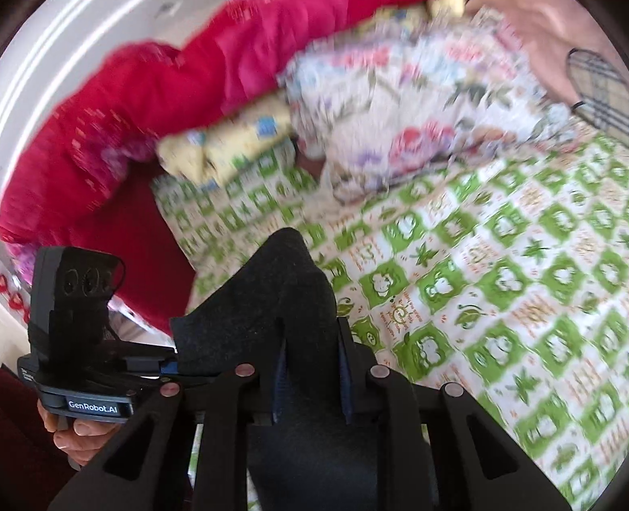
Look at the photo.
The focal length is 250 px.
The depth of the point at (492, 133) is 214 mm.
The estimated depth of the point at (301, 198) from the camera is 356 mm.
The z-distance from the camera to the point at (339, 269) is 251 mm.
